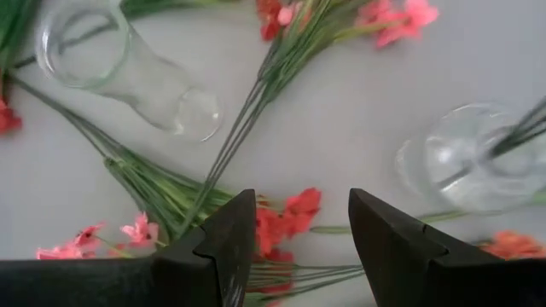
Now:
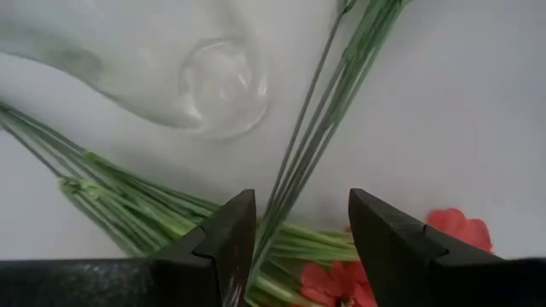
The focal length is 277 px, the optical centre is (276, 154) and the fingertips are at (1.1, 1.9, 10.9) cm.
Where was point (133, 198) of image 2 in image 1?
[142, 170]
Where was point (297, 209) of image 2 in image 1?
[223, 181]
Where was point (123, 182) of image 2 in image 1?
[137, 160]
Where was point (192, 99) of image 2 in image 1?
[179, 118]
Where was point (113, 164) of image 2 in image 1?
[133, 150]
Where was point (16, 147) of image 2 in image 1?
[81, 140]
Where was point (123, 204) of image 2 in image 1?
[137, 172]
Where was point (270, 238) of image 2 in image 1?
[204, 194]
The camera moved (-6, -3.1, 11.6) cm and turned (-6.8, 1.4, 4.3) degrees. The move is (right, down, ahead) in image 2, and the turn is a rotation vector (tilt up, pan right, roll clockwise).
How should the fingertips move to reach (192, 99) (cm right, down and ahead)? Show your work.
Match in image 1: (179, 118)
Lens distortion: small
Corrected for the turn = (179, 118) rotated by (6.8, -1.4, -4.3) degrees = (165, 91)
Disparity in x = 165 - 192 = -27 px
Pixels from centre = 165 - 276 = -111 px
Depth = (focal length * move right - pixels from centre * move ahead) / disparity = (277 * (-6) - (-111) * 11.6) / (-27) = (-1662 - (-1287.6)) / (-27) = -374.4 / (-27) = 13.9 cm
Right of the camera = (x - centre x) * depth / focal length = (192 - 276) * 13.9 / 277 = -4.2 cm
Down from the camera = (y - centre y) * depth / focal length = (99 - 154) * 13.9 / 277 = -2.8 cm
From the fingertips = (right, down, depth) - fingertips = (-4.2, -2.8, 13.9) - (1.1, 1.9, 10.9) = (-5.3, -4.7, 3.0) cm
Between the fingers? no
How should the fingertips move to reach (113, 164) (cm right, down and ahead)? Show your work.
Match in image 1: (133, 150)
Lens distortion: small
Corrected for the turn = (133, 150) rotated by (6.8, -1.4, -4.3) degrees = (122, 128)
Disparity in y = 128 - 164 = -36 px
Pixels from centre = 128 - 154 = -26 px
Depth = (focal length * move down - pixels from centre * move ahead) / disparity = (277 * (-3.1) - (-26) * 11.6) / (-36) = (-858.7 - (-301.6)) / (-36) = -557.1 / (-36) = 15.5 cm
Right of the camera = (x - centre x) * depth / focal length = (113 - 276) * 15.5 / 277 = -9.1 cm
Down from the camera = (y - centre y) * depth / focal length = (164 - 154) * 15.5 / 277 = 0.6 cm
From the fingertips = (right, down, depth) - fingertips = (-9.1, 0.6, 15.5) - (1.1, 1.9, 10.9) = (-10.2, -1.3, 4.6) cm
Between the fingers? no
